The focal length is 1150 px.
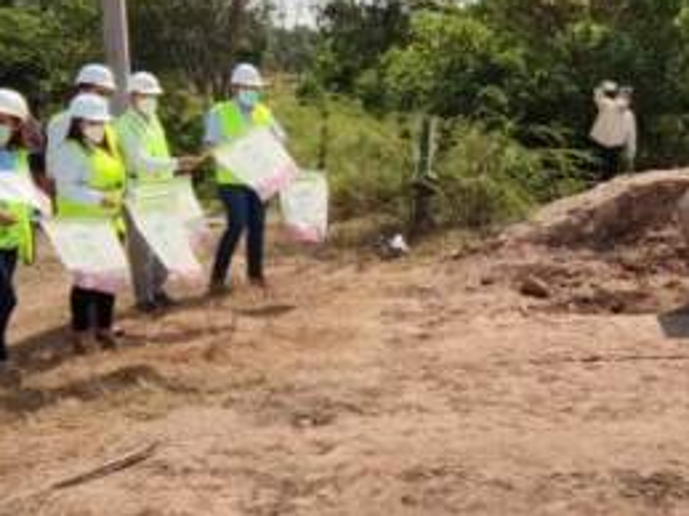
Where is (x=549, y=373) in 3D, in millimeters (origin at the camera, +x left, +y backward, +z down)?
(-1007, -5547, 569)

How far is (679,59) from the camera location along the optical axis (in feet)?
45.9

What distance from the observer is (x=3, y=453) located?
16.7 feet

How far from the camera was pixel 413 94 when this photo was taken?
1429 centimetres

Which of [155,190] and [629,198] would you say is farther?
[629,198]

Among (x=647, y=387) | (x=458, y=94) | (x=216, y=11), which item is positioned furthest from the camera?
(x=216, y=11)

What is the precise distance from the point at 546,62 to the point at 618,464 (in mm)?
10418

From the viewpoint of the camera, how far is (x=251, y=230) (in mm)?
8465

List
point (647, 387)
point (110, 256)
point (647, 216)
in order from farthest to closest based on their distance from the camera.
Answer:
point (647, 216) → point (110, 256) → point (647, 387)

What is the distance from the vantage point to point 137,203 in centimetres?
690

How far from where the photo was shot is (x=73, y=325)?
6850 millimetres

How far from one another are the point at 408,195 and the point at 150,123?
417 cm

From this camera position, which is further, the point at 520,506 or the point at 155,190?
the point at 155,190

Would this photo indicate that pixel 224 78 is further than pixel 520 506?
Yes

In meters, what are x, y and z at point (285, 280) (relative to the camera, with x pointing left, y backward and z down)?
(0.41, -9.00, 0.17)

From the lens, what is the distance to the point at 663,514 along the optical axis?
3.73 meters

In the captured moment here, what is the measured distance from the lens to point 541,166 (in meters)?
12.2

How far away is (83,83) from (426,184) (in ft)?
14.5

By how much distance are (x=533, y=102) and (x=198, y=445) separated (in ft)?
31.6

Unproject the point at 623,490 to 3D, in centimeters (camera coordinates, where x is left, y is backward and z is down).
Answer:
(-99, -396, 83)

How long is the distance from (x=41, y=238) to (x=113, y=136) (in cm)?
427

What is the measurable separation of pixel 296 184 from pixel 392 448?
3.82 m

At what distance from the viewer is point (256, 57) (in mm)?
19569
